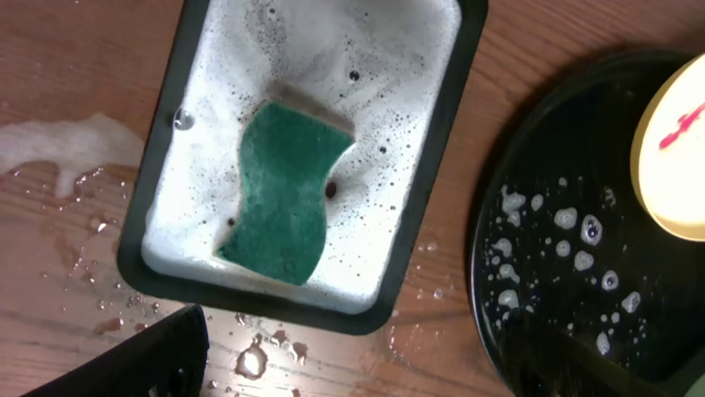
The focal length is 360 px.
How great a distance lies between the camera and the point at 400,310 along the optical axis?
0.31 meters

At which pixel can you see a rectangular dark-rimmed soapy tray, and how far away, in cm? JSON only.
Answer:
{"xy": [434, 165], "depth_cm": 28.9}

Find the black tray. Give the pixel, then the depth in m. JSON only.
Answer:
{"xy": [551, 275], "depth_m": 0.330}

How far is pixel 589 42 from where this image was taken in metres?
0.32

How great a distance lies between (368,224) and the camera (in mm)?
286

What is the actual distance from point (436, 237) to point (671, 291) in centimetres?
27.6

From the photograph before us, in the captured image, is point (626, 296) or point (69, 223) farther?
point (626, 296)

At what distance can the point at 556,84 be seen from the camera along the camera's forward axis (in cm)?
31.4

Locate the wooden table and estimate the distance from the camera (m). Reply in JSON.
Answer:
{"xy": [55, 237], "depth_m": 0.241}

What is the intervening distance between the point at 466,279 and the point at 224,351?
0.21 m

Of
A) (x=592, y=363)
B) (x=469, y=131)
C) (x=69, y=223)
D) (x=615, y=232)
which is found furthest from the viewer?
(x=615, y=232)

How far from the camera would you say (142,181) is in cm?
23.5

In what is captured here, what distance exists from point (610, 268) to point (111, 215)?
435mm

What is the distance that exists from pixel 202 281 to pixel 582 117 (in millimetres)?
343

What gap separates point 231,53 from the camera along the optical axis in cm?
24.6

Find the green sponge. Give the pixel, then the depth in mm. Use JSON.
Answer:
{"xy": [280, 193], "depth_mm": 246}

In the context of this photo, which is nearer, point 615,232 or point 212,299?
point 212,299

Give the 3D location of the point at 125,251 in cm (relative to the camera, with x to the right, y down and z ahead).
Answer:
(-15.0, 3.4, 23.2)

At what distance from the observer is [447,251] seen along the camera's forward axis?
31.1cm

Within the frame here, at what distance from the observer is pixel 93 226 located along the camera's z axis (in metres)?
0.25

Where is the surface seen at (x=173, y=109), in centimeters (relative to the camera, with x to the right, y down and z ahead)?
(-12.2, -6.0, 24.0)
